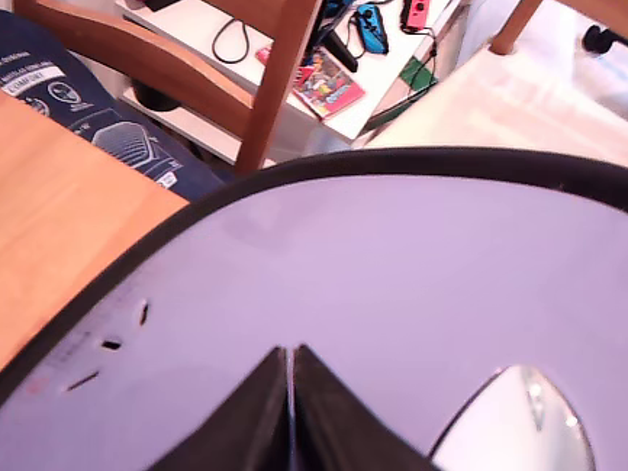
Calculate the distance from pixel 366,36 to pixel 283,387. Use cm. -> Approx. 115.2 cm
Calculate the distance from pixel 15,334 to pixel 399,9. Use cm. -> Approx. 103.4 cm
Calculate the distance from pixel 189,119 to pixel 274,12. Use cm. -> Approx. 50.1 cm
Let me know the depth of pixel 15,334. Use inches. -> Approx. 17.6 in
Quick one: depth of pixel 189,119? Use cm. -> Approx. 112.2 cm
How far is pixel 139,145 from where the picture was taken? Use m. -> Approx. 0.650 m
